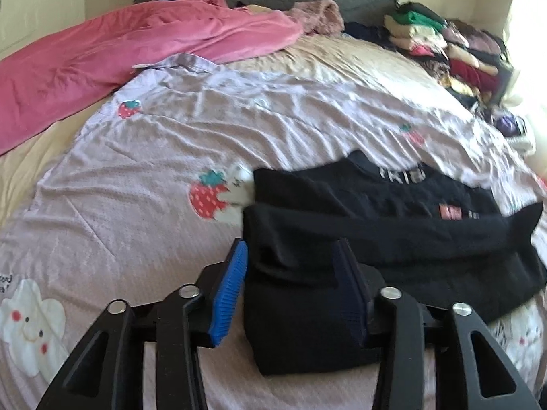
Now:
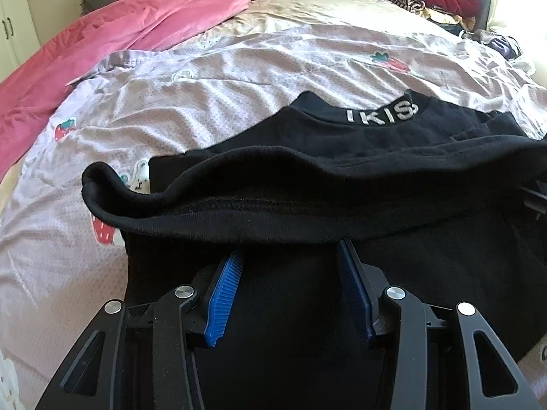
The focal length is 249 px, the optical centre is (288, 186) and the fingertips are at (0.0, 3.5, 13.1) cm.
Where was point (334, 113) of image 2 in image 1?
[373, 168]
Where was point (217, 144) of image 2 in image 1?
[297, 171]
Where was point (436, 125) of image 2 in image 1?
[434, 190]
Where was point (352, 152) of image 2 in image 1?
[380, 196]
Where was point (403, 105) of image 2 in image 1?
[415, 171]
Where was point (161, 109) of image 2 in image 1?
[244, 127]
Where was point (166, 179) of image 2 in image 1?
[274, 186]
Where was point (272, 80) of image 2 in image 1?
[329, 131]
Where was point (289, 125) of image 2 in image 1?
[345, 171]
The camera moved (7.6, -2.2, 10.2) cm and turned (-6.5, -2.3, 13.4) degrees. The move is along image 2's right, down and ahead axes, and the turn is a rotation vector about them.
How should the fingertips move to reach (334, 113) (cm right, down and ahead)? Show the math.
Same point in image 1: (373, 168)
Lens distortion: too large to triangulate
Estimated depth ≈ 21.8 cm
Right of the camera ≈ 4.2 cm
Down from the camera ≈ -6.6 cm
Offset = (right, down, depth) − fingertips = (4.2, -6.6, 21.8) − (0.0, 3.5, 13.1) = (4.2, -10.1, 8.7) cm
Between the fingers? no
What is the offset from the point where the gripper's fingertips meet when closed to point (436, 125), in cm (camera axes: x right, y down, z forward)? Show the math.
Same point in image 1: (434, 190)
Lens distortion: too large to triangulate
Estimated depth ≈ 21.1 cm
Right of the camera ≈ 14.8 cm
Down from the camera ≈ -6.1 cm
Offset = (right, down, depth) − fingertips = (14.8, -6.1, 21.1) − (0.0, 3.5, 13.1) = (14.8, -9.6, 8.0) cm
Between the fingers? no
